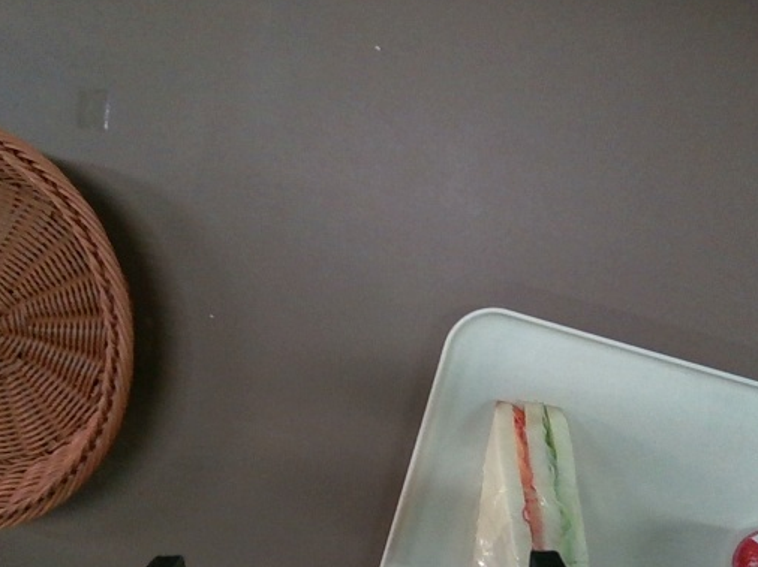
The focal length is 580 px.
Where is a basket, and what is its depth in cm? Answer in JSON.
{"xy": [21, 301], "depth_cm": 43.8}
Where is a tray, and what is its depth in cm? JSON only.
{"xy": [697, 455], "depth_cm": 39.0}
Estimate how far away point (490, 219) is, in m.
0.40
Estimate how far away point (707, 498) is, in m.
0.39
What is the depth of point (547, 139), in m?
0.39
